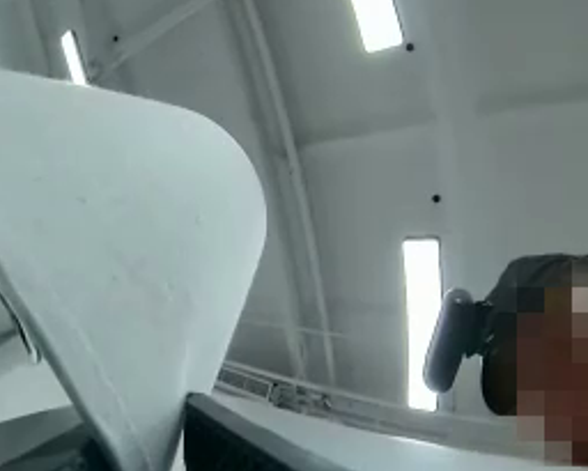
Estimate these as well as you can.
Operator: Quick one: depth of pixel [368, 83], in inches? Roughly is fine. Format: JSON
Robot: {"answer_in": 100}
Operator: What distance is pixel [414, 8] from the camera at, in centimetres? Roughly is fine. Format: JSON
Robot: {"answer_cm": 220}
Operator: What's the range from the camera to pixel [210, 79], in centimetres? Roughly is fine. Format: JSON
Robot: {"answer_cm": 283}
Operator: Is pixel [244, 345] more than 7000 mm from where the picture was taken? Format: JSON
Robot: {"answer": false}
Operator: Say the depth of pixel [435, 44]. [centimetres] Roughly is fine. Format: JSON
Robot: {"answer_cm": 226}
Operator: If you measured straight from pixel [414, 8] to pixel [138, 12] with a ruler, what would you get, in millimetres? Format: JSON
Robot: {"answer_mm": 2476}
